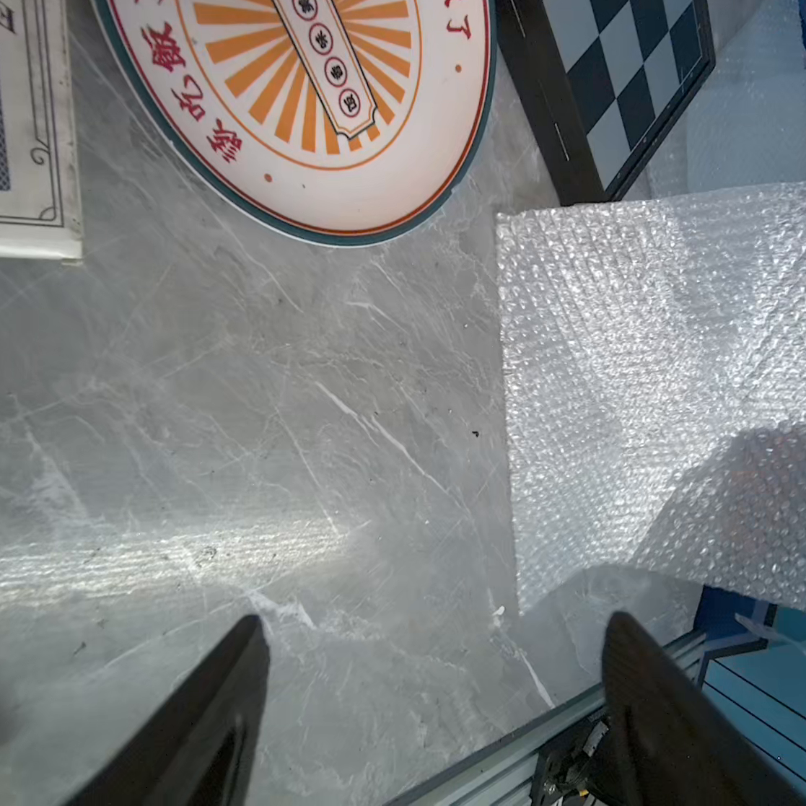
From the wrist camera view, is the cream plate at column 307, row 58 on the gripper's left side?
yes

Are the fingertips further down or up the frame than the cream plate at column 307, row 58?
In the frame, the fingertips appear further down.

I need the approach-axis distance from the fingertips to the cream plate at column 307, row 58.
Something like 17.9cm.

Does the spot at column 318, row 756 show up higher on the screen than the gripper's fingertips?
No.

